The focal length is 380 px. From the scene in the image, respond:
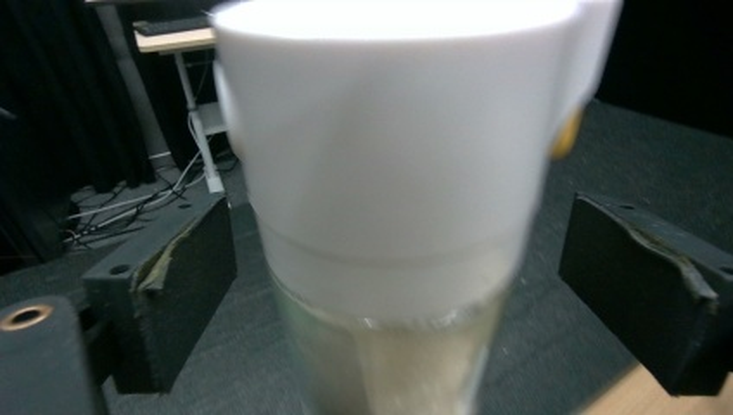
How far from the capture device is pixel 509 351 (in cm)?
33.3

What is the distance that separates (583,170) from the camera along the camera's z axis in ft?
2.007

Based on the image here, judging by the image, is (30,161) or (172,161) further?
(172,161)

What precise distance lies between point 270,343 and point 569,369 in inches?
10.27

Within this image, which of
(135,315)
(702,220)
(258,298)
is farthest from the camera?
(702,220)

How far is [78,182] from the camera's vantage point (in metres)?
1.927

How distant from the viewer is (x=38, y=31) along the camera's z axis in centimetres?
171.0

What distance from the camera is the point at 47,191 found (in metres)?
1.602

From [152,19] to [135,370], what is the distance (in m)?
2.297

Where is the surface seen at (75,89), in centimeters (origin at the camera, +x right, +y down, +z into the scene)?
(-142.1, -57.8, 182.0)

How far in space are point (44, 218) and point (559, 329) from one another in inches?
72.12

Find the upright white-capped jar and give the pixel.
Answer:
[389,215]

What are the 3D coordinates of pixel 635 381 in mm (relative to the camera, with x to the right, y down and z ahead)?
(222, 143, 304)

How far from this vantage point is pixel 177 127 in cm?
199.0

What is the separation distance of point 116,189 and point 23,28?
78.9 centimetres

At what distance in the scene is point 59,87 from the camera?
1.786 m

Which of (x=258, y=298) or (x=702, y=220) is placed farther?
(x=702, y=220)

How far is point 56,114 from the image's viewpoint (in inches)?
71.95
